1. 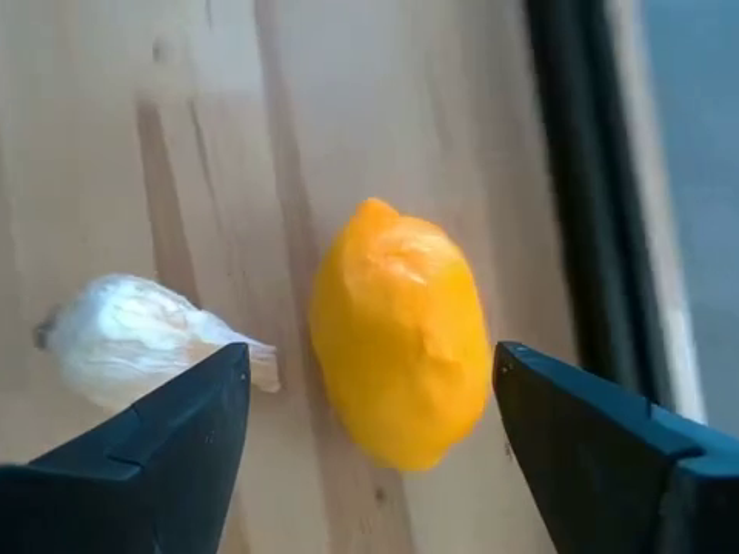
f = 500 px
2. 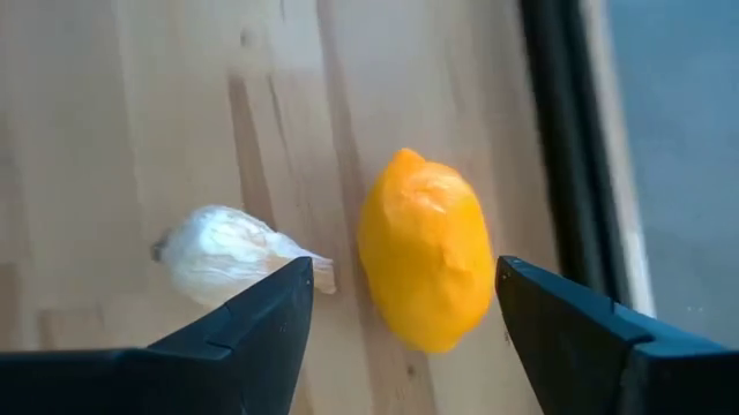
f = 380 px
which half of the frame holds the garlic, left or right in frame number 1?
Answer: left
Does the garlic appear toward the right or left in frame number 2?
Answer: left
